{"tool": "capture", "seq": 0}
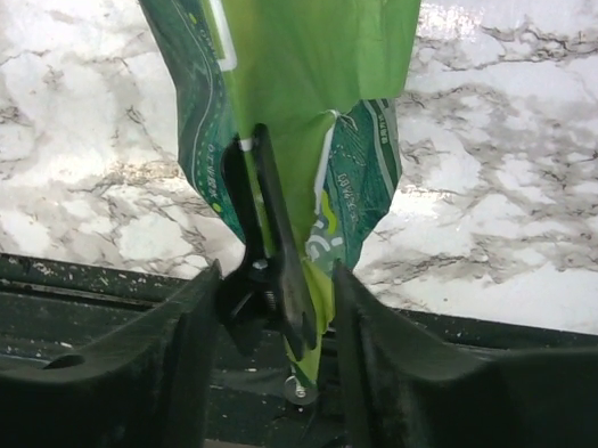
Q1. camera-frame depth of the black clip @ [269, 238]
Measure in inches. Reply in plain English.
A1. The black clip @ [269, 238] sits 5.5 in from the camera.

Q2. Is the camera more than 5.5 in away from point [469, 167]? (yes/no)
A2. Yes.

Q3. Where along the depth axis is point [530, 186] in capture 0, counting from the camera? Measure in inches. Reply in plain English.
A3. The range from the camera to point [530, 186] in capture 0 is 12.5 in.

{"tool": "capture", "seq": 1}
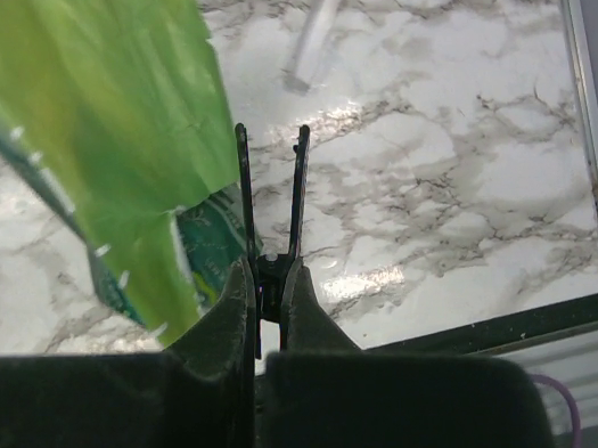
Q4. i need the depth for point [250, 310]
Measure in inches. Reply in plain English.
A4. The distance from the camera to point [250, 310] is 4.1 in.

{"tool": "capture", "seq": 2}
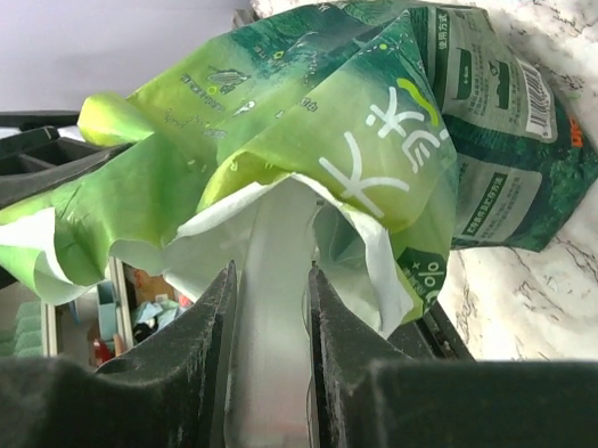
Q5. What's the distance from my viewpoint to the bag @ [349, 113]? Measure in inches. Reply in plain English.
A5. The image puts the bag @ [349, 113] at a depth of 6.8 in.

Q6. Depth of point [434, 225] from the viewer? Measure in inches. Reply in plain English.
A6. The depth of point [434, 225] is 6.4 in.

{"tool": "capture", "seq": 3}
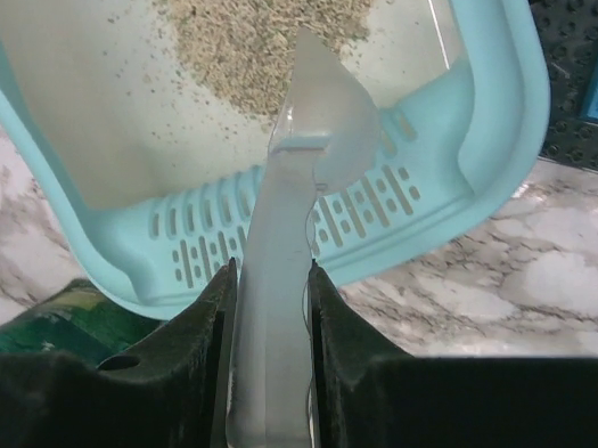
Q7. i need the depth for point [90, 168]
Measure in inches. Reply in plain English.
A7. The distance between the lens and point [90, 168] is 12.7 in.

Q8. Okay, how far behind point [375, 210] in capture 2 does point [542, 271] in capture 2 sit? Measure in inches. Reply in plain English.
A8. The distance from the camera to point [542, 271] in capture 2 exceeds that to point [375, 210] in capture 2 by 4.0 in.

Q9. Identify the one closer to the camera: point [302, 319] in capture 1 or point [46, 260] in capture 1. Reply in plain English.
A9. For point [302, 319] in capture 1 versus point [46, 260] in capture 1, closer to the camera is point [302, 319] in capture 1.

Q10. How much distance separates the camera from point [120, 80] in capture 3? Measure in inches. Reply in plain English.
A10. From the lens, point [120, 80] in capture 3 is about 15.5 in away.

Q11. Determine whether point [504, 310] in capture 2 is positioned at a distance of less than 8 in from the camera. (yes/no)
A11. No.

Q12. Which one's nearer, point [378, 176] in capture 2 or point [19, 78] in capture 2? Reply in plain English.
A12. Of point [378, 176] in capture 2 and point [19, 78] in capture 2, the lower depth value goes to point [378, 176] in capture 2.

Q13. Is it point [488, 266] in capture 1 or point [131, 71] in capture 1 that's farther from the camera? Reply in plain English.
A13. Comparing how far point [488, 266] in capture 1 and point [131, 71] in capture 1 are from the camera, the farther is point [488, 266] in capture 1.

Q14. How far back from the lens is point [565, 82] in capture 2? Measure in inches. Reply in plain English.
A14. The camera is separated from point [565, 82] in capture 2 by 9.0 in.

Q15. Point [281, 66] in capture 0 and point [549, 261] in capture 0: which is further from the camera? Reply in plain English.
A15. From the camera's viewpoint, the farther of point [281, 66] in capture 0 and point [549, 261] in capture 0 is point [549, 261] in capture 0.

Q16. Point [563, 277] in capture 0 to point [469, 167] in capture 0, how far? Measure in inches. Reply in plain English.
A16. In the real scene, point [563, 277] in capture 0 and point [469, 167] in capture 0 are separated by 4.6 in, point to point.

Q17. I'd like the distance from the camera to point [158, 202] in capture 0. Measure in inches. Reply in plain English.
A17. The range from the camera to point [158, 202] in capture 0 is 13.2 in.

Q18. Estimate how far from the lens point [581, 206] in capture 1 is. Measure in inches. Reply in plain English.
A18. Point [581, 206] in capture 1 has a depth from the camera of 16.2 in.

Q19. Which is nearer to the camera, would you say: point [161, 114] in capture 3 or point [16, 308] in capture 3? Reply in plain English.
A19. Weighing point [161, 114] in capture 3 against point [16, 308] in capture 3 for camera distance, the nearer is point [161, 114] in capture 3.

